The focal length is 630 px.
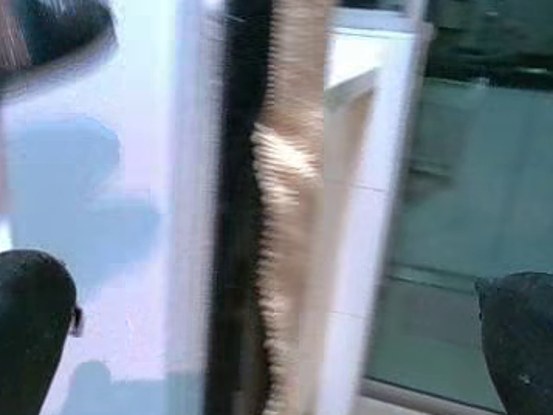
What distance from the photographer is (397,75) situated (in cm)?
105.2

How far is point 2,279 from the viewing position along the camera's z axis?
3.08 inches

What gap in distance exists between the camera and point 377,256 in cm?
112.6

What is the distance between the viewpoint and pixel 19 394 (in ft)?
0.26

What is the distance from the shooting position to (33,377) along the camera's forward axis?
0.276 ft

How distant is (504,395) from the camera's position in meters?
0.10
